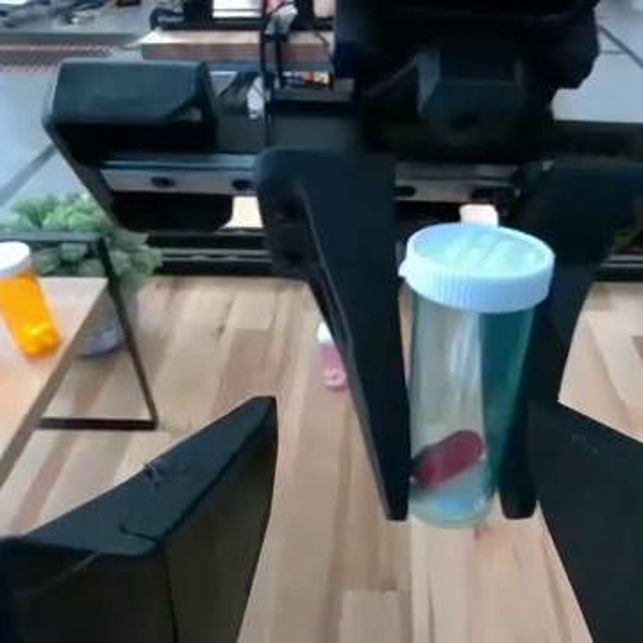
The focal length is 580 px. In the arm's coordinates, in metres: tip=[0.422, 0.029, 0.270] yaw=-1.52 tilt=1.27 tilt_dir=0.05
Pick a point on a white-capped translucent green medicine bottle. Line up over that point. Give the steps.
White-capped translucent green medicine bottle: at (477, 267)
Going straight down, the gripper lands at: (413, 453)
Gap right in the picture ≈ 0.010 m
Gap up in the picture ≈ 0.008 m
Picture right, in the arm's axes = (cos(yaw), sin(yaw)) = (cos(-1.52), sin(-1.52)) = (0.051, -0.999)
Picture up, in the arm's axes = (-sin(yaw), cos(yaw)) = (0.999, 0.051)
Move = gap right × picture right + gap up × picture up = 0.010 × (0.051, -0.999) + 0.008 × (0.999, 0.051) = (0.009, -0.010) m
Goal = tip + move = (0.422, 0.029) + (0.009, -0.010) = (0.431, 0.019) m
Length of the move = √(0.009² + (-0.010)²) = 0.013 m
Lined up before moving (within 0.02 m)? 0.013 < 0.02, so yes
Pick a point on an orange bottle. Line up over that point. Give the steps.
Orange bottle: at (2, 259)
Going straight down, the gripper lands at: (413, 453)
Gap right in the picture ≈ -0.195 m
Gap up in the picture ≈ 0.179 m
Picture right, in the arm's axes = (cos(yaw), sin(yaw)) = (cos(-1.52), sin(-1.52)) = (0.051, -0.999)
Picture up, in the arm's axes = (-sin(yaw), cos(yaw)) = (0.999, 0.051)
Move = gap right × picture right + gap up × picture up = -0.195 × (0.051, -0.999) + 0.179 × (0.999, 0.051) = (0.169, 0.204) m
Goal = tip + move = (0.422, 0.029) + (0.169, 0.204) = (0.591, 0.233) m
Length of the move = √(0.169² + 0.204²) = 0.265 m
Lined up before moving (within 0.02 m)? 0.265 ≥ 0.02, so no
